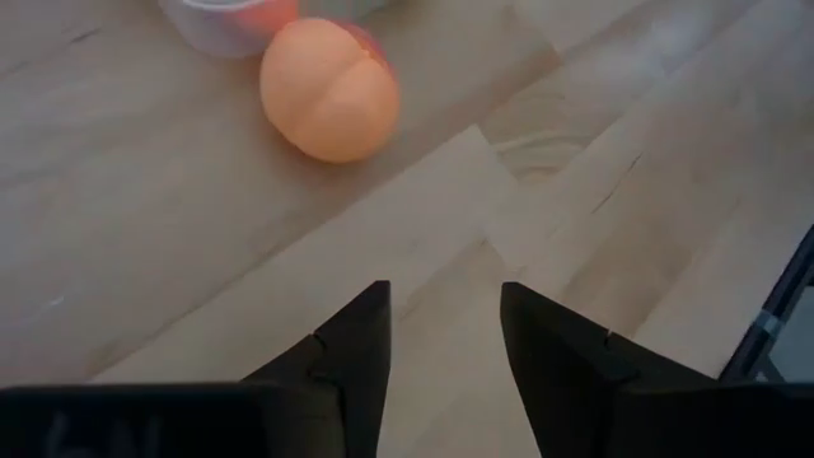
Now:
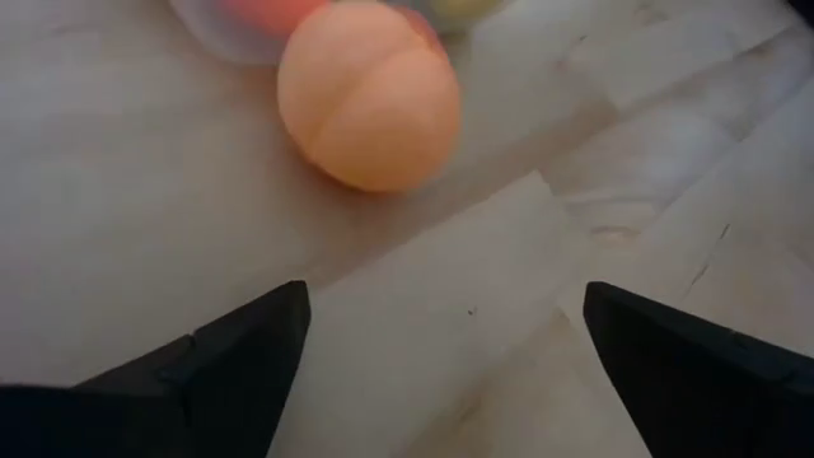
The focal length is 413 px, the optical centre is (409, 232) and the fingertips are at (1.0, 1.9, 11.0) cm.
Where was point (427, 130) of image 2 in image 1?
[375, 117]
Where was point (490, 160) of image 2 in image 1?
[435, 119]
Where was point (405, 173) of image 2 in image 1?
[359, 150]
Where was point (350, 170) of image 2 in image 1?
[321, 151]
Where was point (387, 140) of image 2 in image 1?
[342, 132]
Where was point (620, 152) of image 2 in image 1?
[554, 97]
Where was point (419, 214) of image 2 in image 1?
[376, 172]
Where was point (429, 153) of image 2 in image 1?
[376, 136]
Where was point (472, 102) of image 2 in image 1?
[422, 66]
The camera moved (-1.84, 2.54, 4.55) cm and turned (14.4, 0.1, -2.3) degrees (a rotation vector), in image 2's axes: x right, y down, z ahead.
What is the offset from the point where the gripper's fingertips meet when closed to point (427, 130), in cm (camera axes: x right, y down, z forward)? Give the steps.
In image 1: (375, 117)
Lens distortion: small
Corrected for the turn = (375, 117) rotated by (-14.4, -0.1, 2.3) degrees = (378, 222)
Parallax in y = 222 - 130 = 92 px
Pixels from centre = 222 - 232 = -10 px
Depth = (focal length * move down - pixels from centre * move ahead) / parallax = (413 * 2.54 - (-10) * 4.55) / 92 = (1049.02 - (-45.5)) / 92 = 1094.52 / 92 = 11.9 cm
Right of the camera = (x - centre x) * depth / focal length = (427 - 409) * 11.9 / 413 = 0.5 cm
Down from the camera = (y - centre y) * depth / focal length = (130 - 232) * 11.9 / 413 = -2.9 cm
Offset = (right, down, depth) - fingertips = (0.5, -2.9, 11.9) - (1.0, 1.9, 11.0) = (-0.5, -4.8, 0.9) cm
Between the fingers? no
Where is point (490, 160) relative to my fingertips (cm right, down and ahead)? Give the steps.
In image 1: (435, 119)
Lens distortion: small
Corrected for the turn = (435, 119) rotated by (-14.4, -0.1, 2.3) degrees = (436, 227)
Parallax in y = 227 - 160 = 67 px
Pixels from centre = 227 - 232 = -5 px
Depth = (focal length * move down - pixels from centre * move ahead) / parallax = (413 * 2.54 - (-5) * 4.55) / 67 = (1049.02 - (-22.75)) / 67 = 1071.77 / 67 = 16.0 cm
Right of the camera = (x - centre x) * depth / focal length = (490 - 409) * 16.0 / 413 = 3.1 cm
Down from the camera = (y - centre y) * depth / focal length = (160 - 232) * 16.0 / 413 = -2.8 cm
Offset = (right, down, depth) - fingertips = (3.1, -2.8, 16.0) - (1.0, 1.9, 11.0) = (2.1, -4.7, 5.0) cm
Between the fingers? no
